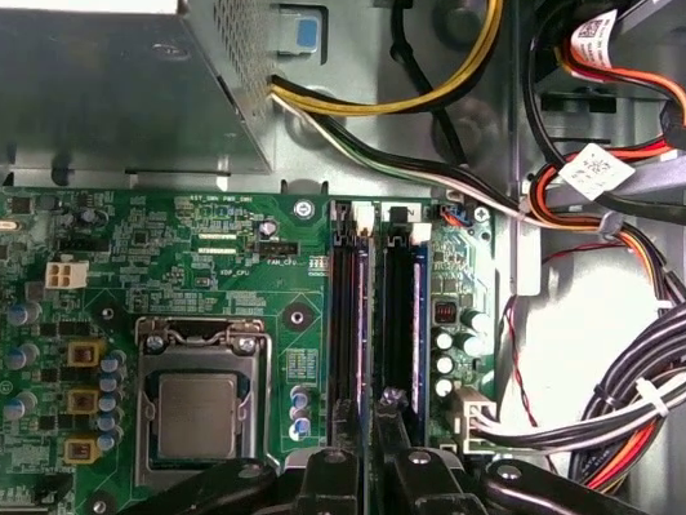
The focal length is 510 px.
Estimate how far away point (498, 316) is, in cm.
21.8
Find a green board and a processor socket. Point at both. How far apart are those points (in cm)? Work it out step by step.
Green board: at (235, 247), depth ≈ 20.6 cm
Processor socket: at (197, 409), depth ≈ 19.6 cm
Gap in the image plane ≈ 6.3 cm
Depth gap = 20.6 - 19.6 = 1.0 cm
Total distance = sqrt(gap in the image plane^2 + depth gap^2) = sqrt(6.3^2 + 1.0^2) = 6.4 cm
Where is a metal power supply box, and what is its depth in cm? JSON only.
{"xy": [67, 74], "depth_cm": 9.2}
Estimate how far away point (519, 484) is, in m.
0.091
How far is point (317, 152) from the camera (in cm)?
21.9
